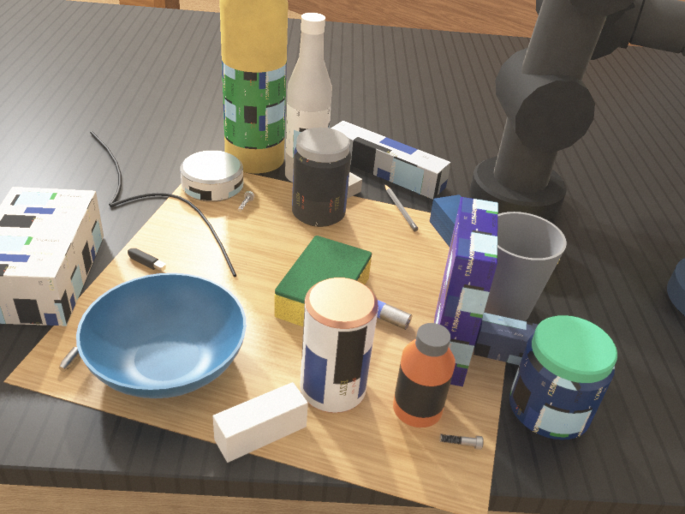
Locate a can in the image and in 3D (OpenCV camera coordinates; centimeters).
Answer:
(211,176), at (-17.4, -10.8, 91.1)

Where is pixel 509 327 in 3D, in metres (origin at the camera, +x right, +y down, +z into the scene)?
(0.177, 0.075, 0.720)

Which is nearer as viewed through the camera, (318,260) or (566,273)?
(318,260)

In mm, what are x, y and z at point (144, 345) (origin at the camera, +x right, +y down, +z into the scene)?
(-205, 92, 706)

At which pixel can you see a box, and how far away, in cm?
(45, 253), 71.0 cm

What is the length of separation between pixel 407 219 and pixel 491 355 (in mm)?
255

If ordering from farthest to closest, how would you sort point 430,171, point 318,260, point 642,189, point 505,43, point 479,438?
point 505,43 → point 642,189 → point 430,171 → point 318,260 → point 479,438

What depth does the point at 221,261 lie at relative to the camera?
827 millimetres

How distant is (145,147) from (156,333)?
1.325 feet

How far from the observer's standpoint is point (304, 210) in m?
0.88

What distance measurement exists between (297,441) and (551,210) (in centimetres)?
50.8

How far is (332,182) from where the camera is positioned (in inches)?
33.57

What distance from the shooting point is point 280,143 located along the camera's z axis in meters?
0.99

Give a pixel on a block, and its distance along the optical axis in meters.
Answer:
[259, 421], 0.602 meters

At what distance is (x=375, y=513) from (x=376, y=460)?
1068 mm

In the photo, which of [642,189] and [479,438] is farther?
[642,189]

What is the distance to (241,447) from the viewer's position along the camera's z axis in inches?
23.90

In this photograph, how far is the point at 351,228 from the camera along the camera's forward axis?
90.2 centimetres

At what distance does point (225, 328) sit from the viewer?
2.338ft

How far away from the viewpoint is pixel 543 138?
870 mm
